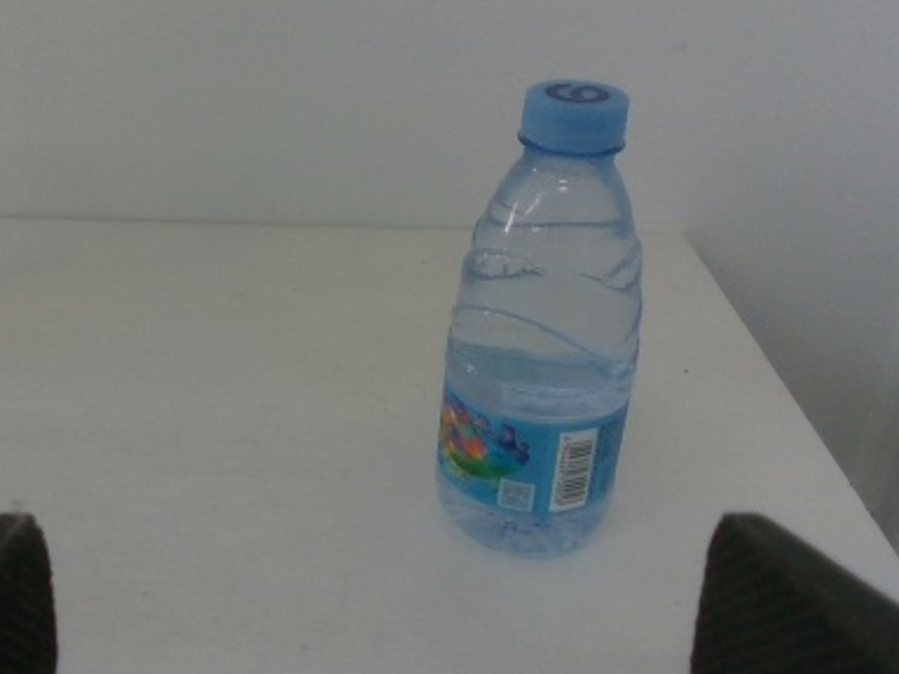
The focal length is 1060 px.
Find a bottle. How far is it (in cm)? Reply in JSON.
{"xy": [541, 345], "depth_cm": 33.9}
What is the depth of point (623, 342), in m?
0.35
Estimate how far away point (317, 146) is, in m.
0.62
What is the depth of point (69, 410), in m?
0.46
